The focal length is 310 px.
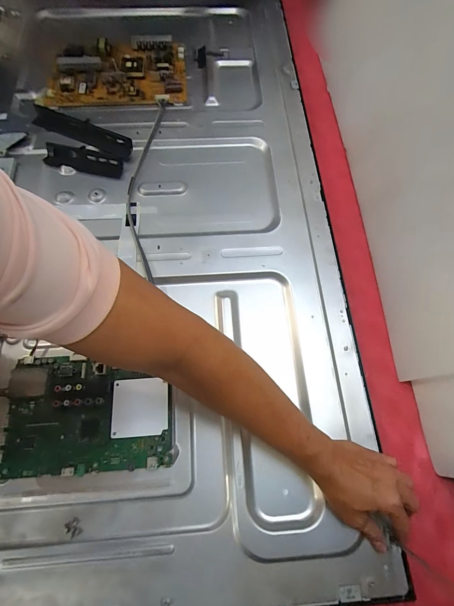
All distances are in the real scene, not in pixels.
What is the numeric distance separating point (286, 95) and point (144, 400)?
2.203 ft

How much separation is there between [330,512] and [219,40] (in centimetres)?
93.0

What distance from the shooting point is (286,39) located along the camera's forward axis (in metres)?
0.698

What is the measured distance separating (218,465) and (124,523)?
0.437ft

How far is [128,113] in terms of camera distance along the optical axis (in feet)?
1.977

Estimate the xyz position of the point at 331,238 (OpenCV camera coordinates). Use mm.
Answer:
(179, -111, 529)

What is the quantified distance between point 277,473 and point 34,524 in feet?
1.005

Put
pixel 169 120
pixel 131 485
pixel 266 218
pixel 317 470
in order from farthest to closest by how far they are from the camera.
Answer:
pixel 169 120, pixel 266 218, pixel 131 485, pixel 317 470

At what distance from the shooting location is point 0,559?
1.194ft

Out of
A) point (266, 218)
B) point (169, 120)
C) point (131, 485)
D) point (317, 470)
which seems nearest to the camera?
point (317, 470)

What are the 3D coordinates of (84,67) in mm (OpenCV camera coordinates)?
(-290, -478, 626)

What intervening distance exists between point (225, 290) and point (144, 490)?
0.300m

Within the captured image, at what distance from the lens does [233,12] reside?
0.723 metres

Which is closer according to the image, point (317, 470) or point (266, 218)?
point (317, 470)

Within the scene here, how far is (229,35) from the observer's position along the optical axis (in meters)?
0.699

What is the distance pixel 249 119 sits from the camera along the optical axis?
611 mm

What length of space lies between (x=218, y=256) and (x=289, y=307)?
0.145 m

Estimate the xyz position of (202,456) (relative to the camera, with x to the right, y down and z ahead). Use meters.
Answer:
(-0.032, 0.205, 0.413)

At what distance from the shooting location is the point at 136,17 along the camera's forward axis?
2.298ft

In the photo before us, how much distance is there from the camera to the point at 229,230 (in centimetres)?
53.9

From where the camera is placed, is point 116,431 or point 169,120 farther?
point 169,120

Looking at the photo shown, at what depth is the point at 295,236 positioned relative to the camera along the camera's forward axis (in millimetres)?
529

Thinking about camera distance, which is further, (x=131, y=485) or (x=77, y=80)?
(x=77, y=80)
